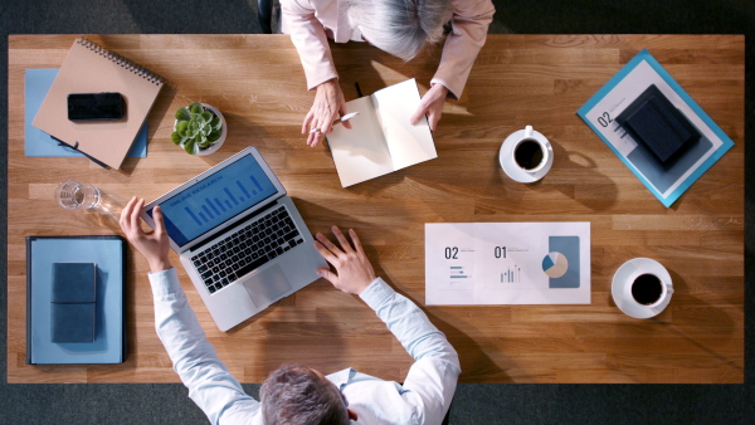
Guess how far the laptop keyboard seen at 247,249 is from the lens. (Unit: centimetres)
183.0 centimetres

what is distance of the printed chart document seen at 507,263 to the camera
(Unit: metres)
1.875 metres

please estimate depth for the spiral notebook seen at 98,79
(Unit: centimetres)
183.6 centimetres

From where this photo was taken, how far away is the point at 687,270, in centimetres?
187.6 centimetres

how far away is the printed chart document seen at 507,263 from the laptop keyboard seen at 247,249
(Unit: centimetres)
67.5 centimetres

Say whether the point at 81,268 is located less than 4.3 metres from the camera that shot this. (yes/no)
yes

